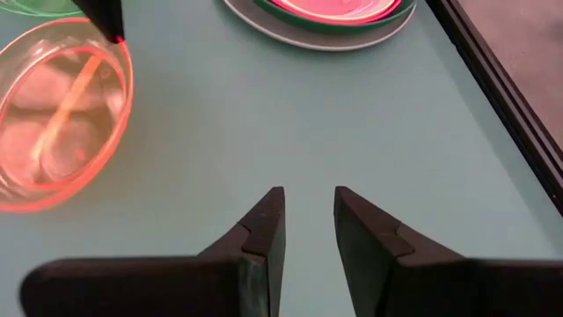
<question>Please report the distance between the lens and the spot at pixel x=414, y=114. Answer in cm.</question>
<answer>30.3 cm.</answer>
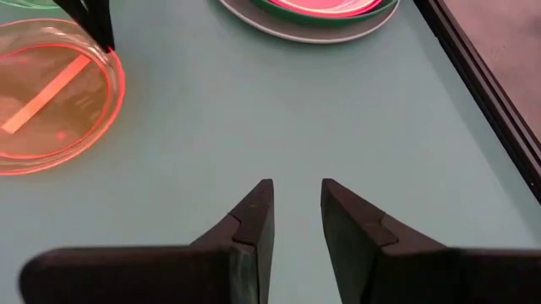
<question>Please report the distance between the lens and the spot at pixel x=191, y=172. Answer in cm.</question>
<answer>24.6 cm.</answer>
